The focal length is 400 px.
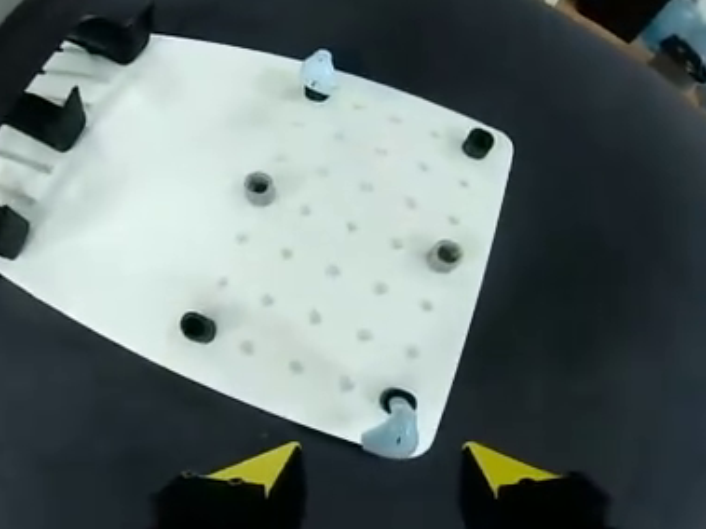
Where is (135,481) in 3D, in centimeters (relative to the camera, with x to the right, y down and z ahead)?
(-9.7, 8.8, 13.1)

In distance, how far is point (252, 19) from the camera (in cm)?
20.2

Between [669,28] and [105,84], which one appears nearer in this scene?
[105,84]

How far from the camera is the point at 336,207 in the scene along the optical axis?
6.50 inches

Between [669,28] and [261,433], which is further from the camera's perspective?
[669,28]

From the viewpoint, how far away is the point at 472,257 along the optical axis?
6.49 inches

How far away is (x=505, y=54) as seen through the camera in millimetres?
210

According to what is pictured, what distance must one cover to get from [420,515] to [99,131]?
0.785 ft

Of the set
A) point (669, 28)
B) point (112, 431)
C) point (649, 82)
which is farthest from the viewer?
point (669, 28)

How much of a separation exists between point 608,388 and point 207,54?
0.273 m

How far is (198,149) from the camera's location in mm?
168

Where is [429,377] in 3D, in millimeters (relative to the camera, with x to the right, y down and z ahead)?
(30, 44, 150)

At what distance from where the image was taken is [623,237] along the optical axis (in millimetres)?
181

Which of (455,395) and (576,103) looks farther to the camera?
(576,103)

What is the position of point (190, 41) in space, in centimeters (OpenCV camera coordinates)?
(-9.6, -13.0, 18.8)

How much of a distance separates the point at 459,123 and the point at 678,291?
0.165 m

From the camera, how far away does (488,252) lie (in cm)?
16.7

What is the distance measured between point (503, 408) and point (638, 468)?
0.096 metres

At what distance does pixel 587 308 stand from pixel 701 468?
0.477ft

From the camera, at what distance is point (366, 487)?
139mm

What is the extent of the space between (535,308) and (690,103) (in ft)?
0.919

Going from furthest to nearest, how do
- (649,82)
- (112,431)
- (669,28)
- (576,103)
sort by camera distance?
(669,28) → (649,82) → (576,103) → (112,431)

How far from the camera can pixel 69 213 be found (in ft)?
0.509
